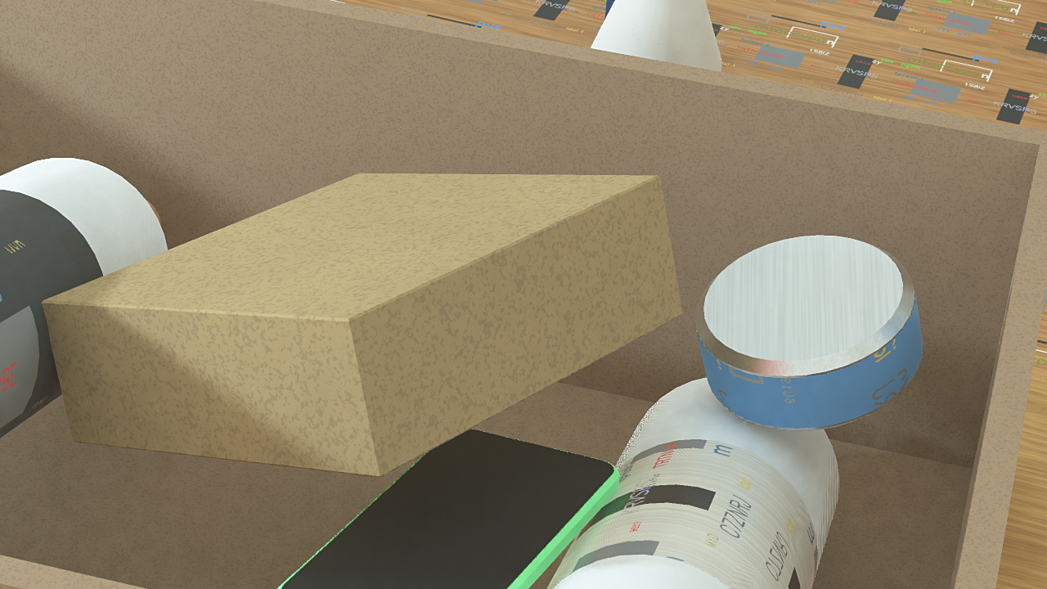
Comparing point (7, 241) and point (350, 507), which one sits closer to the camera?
point (7, 241)

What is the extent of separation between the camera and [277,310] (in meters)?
0.836

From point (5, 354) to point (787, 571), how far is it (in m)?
0.284

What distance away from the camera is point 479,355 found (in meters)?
0.858

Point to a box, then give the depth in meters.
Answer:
(365, 317), 0.814 meters

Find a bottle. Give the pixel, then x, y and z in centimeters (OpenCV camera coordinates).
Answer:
(708, 504), at (6.5, 7.4, 88.0)

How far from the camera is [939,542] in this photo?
1068 millimetres

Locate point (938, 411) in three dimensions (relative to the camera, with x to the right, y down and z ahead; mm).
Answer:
(183, 51, 1102)

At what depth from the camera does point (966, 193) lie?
104.2 cm

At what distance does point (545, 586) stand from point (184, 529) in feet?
0.501

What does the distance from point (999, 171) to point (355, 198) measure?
26.7cm

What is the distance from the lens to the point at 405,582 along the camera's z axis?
2.728 ft

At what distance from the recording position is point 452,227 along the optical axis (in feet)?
2.978

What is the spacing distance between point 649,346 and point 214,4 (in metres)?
0.245

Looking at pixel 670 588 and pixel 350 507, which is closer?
pixel 670 588

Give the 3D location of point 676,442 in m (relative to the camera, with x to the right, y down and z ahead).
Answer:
(0.057, 0.055, 0.940)

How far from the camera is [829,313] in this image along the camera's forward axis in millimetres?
950

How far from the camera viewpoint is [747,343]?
946mm

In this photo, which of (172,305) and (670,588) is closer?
(670,588)
